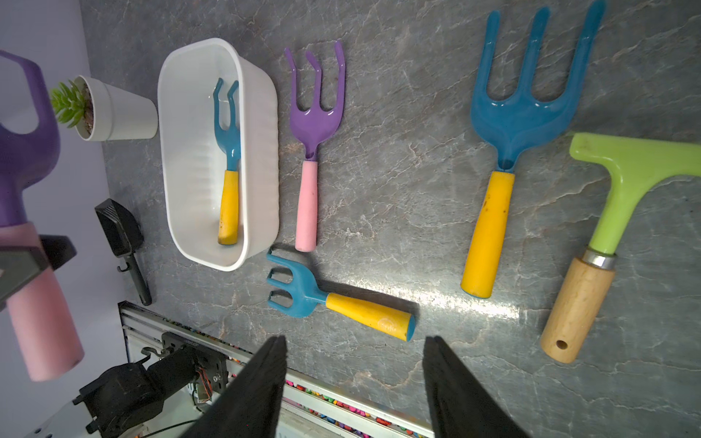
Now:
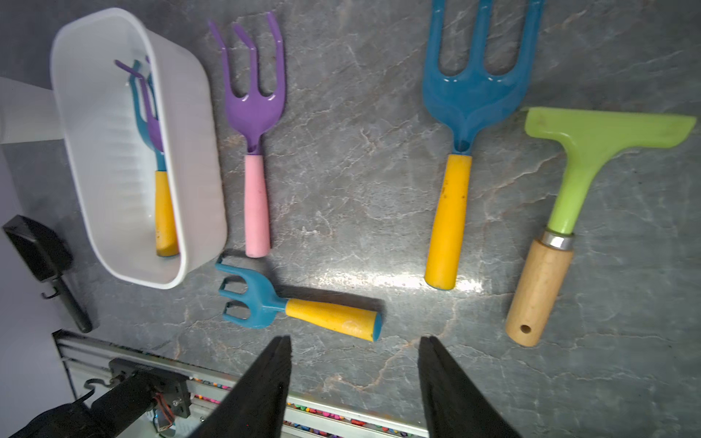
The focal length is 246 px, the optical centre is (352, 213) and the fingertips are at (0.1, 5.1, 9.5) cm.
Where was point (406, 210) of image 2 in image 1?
[446, 220]
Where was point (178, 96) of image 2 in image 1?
[254, 110]
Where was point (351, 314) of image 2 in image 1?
[387, 313]
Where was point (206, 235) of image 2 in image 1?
[262, 228]
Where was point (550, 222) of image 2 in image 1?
[592, 241]
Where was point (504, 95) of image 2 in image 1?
[549, 120]
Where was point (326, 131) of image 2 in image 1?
[377, 144]
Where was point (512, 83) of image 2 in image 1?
[559, 109]
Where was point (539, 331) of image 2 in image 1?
[576, 349]
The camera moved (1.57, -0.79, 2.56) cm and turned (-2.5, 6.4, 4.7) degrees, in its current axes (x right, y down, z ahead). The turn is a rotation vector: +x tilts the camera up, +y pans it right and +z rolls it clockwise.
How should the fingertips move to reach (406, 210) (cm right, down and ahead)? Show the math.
Same point in image 1: (446, 220)
Lens distortion: small
Corrected for the turn = (446, 220) rotated by (2.5, -6.4, -4.7) degrees = (416, 203)
Disparity in x = 416 - 406 = 10 px
Pixels from centre = 416 - 352 = 64 px
Depth = (focal length * move right - pixels from centre * move ahead) / disparity = (246 * 1.57 - 64 * 2.56) / 10 = (386.22 - 163.84) / 10 = 222.38 / 10 = 22.2 cm
Right of the camera = (x - centre x) * depth / focal length = (406 - 352) * 22.2 / 246 = 4.9 cm
Down from the camera = (y - centre y) * depth / focal length = (210 - 213) * 22.2 / 246 = -0.3 cm
From the fingertips = (right, down, depth) - fingertips = (4.9, -0.3, 22.2) - (0.1, 5.1, 9.5) = (4.8, -5.4, 12.7) cm
Between the fingers? no
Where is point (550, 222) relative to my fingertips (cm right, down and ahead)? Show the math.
Same point in image 1: (592, 241)
Lens distortion: small
Corrected for the turn = (592, 241) rotated by (2.5, -6.4, -4.7) degrees = (544, 211)
Disparity in y = 211 - 222 = -11 px
Pixels from centre = 211 - 213 = -2 px
Depth = (focal length * move down - pixels from centre * move ahead) / disparity = (246 * (-0.79) - (-2) * 2.56) / (-11) = (-194.34 - (-5.12)) / (-11) = -189.22 / (-11) = 17.2 cm
Right of the camera = (x - centre x) * depth / focal length = (550 - 352) * 17.2 / 246 = 13.8 cm
Down from the camera = (y - centre y) * depth / focal length = (222 - 213) * 17.2 / 246 = 0.6 cm
From the fingertips = (right, down, depth) - fingertips = (13.8, 0.6, 17.2) - (0.1, 5.1, 9.5) = (13.7, -4.5, 7.7) cm
Between the fingers? no
